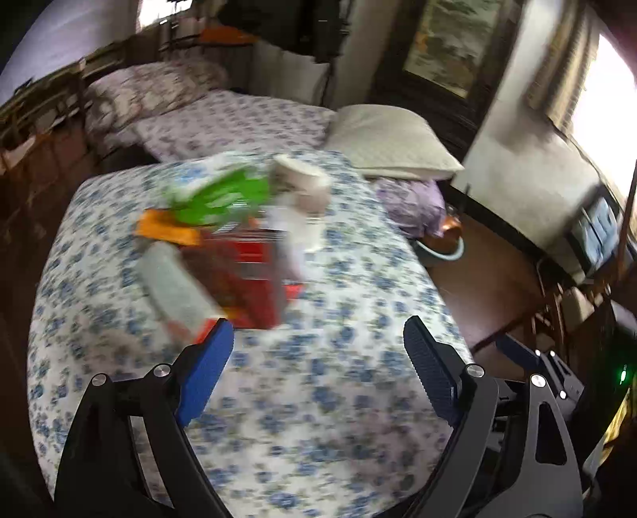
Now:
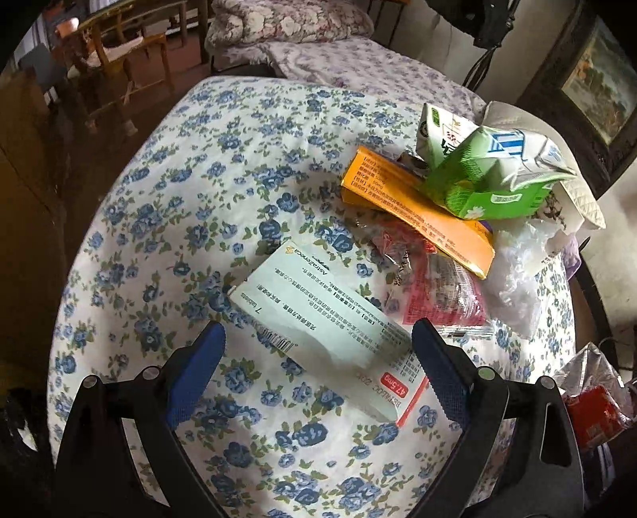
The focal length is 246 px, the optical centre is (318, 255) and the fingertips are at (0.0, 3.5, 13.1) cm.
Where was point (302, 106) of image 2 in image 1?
[138, 190]
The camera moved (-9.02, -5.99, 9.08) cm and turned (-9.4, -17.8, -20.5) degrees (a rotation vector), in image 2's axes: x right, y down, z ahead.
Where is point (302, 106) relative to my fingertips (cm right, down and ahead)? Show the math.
Same point in image 1: (138, 190)
Lens distortion: too large to triangulate
Estimated depth ≈ 21.2 cm
Right of the camera ≈ -1.6 cm
Down from the camera ≈ -14.8 cm
From the fingertips = (right, down, depth) − fingertips = (-1.6, -14.8, 21.2) − (0.0, 3.5, 13.1) = (-1.6, -18.3, 8.1) cm
If I closed now, would that point be between the fingertips? no
